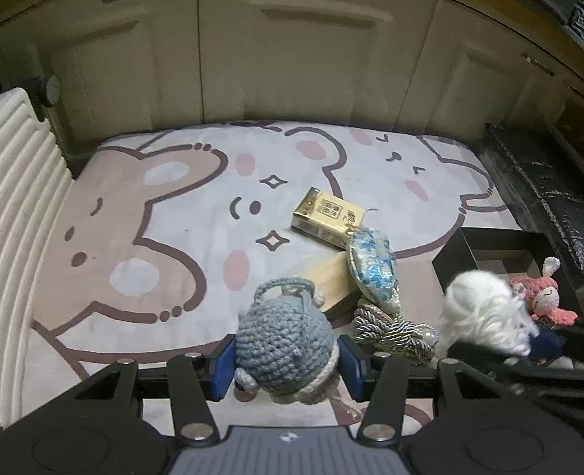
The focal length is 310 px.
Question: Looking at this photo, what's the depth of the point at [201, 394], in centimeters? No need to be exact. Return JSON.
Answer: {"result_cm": 7}

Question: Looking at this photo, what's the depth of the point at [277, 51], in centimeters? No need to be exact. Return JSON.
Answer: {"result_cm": 42}

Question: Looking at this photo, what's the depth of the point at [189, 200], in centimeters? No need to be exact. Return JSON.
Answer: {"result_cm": 39}

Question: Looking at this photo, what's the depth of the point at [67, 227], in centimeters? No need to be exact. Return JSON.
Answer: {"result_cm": 35}

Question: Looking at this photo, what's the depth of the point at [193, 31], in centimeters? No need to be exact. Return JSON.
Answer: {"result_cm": 37}

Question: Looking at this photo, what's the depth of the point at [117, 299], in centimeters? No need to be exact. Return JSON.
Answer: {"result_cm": 29}

